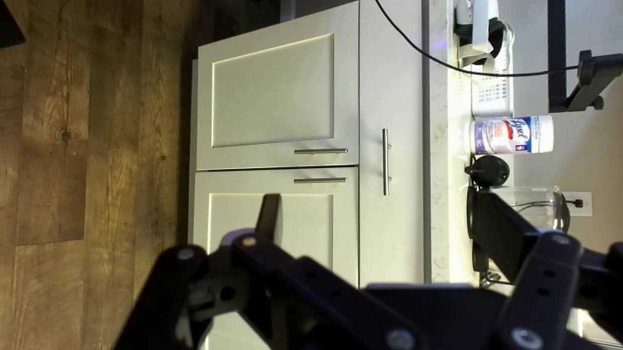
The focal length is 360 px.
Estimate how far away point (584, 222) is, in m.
1.354
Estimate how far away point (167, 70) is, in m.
1.249
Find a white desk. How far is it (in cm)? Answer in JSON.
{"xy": [438, 170], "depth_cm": 77.5}
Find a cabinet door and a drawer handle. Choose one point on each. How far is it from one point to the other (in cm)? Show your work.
Cabinet door: at (275, 92), depth ≈ 104.2 cm
Drawer handle: at (386, 163), depth ≈ 81.8 cm
Gap in the image plane ≈ 35.1 cm
Depth gap = 104.2 − 81.8 = 22.4 cm
Straight-line distance = √(gap in the image plane² + depth gap²) = √(35.1² + 22.4²) = 41.6 cm
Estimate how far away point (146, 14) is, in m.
1.178
